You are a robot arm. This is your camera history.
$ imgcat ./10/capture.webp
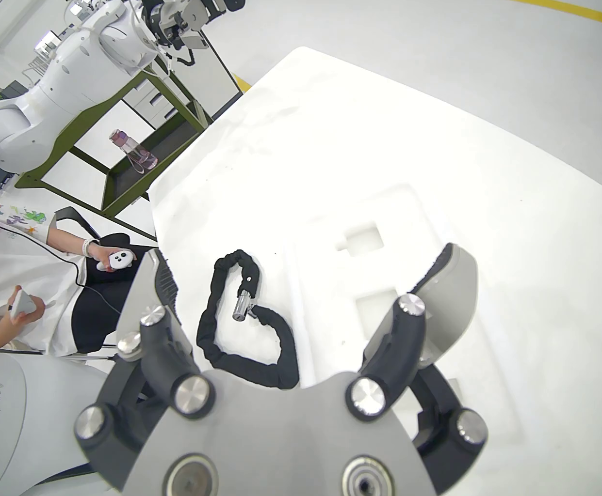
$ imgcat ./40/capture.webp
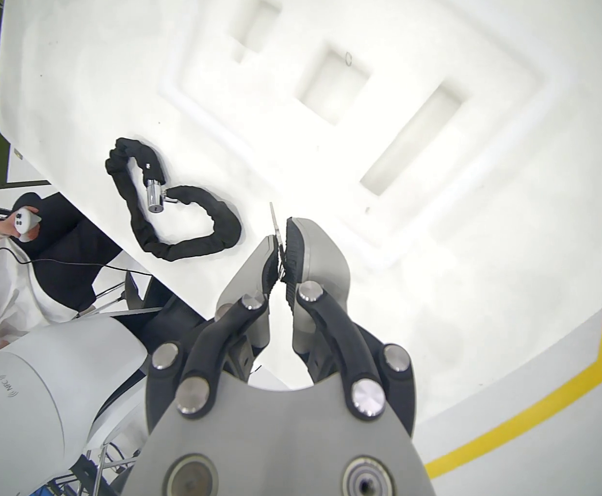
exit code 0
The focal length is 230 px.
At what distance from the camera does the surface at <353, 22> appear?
Roughly 17.1 centimetres

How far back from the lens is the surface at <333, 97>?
Roughly 19.6 centimetres

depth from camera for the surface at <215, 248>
Roughly 30.1 centimetres

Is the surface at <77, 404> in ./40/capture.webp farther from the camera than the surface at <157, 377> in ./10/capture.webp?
Yes

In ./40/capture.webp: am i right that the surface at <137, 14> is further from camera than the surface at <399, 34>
Yes

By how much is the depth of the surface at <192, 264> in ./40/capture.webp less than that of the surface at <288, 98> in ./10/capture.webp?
17.0 centimetres

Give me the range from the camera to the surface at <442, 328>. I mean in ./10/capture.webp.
Roughly 8.4 centimetres

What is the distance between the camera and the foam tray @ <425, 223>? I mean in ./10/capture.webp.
Roughly 28.0 centimetres

